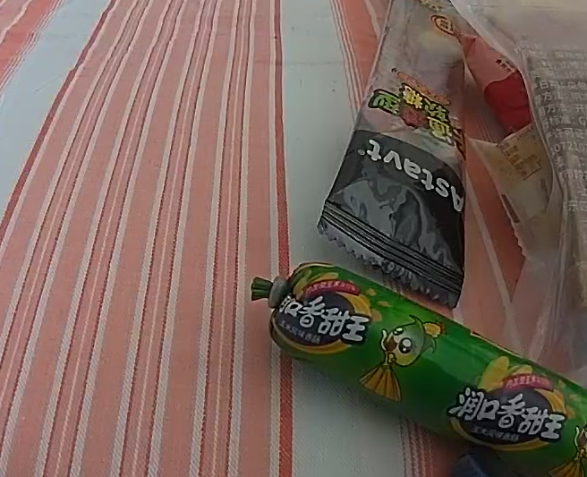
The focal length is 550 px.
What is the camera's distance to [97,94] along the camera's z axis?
0.628 ft

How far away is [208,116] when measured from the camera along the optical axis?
0.187 metres

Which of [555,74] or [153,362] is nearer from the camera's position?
[153,362]

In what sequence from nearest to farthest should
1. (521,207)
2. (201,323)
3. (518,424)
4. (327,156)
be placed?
(518,424) → (201,323) → (521,207) → (327,156)

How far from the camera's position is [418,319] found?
11.5 cm

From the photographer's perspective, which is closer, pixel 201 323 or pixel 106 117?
pixel 201 323

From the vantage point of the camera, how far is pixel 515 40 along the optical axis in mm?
159

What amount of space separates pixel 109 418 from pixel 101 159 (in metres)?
0.088

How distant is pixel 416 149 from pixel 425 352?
0.071m

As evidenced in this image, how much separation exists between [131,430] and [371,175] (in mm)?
90

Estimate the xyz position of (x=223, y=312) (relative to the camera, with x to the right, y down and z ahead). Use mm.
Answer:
(-17, 18, 134)

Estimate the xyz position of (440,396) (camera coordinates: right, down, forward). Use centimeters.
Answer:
(3.1, 3.2, 10.8)

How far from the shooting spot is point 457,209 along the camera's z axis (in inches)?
6.13

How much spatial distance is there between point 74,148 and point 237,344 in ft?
0.298

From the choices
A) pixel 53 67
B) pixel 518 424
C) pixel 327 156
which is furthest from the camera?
pixel 53 67

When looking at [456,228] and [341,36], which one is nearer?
[456,228]

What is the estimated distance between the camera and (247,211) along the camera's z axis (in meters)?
0.158

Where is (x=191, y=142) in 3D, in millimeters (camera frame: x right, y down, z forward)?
(-33, -32, 176)

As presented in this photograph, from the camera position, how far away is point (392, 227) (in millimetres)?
142

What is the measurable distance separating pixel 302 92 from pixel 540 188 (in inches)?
3.70

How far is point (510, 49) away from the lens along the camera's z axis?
0.517 feet

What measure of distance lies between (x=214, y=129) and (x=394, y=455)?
11.9 centimetres

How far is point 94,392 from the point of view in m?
0.116
